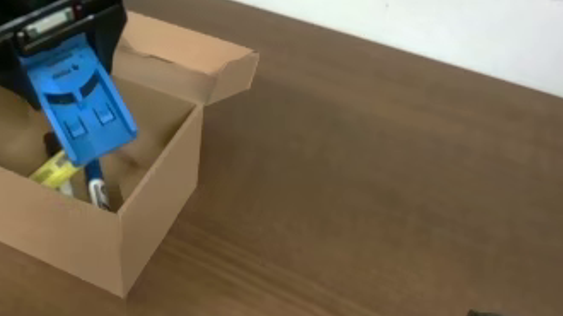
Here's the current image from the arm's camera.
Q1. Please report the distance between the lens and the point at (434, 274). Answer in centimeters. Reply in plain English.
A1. The distance from the camera to the point at (434, 274) is 49.3 centimeters.

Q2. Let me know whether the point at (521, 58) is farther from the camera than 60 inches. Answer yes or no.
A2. no

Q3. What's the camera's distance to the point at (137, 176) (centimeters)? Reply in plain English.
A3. The depth of the point at (137, 176) is 50.8 centimeters.

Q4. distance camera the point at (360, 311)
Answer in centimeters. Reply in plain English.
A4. The distance between the lens and the point at (360, 311) is 45.4 centimeters.

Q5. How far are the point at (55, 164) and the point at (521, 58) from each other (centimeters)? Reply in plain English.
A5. The 3D distance between the point at (55, 164) and the point at (521, 58) comes to 55.0 centimeters.

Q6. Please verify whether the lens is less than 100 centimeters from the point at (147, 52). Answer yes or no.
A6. yes

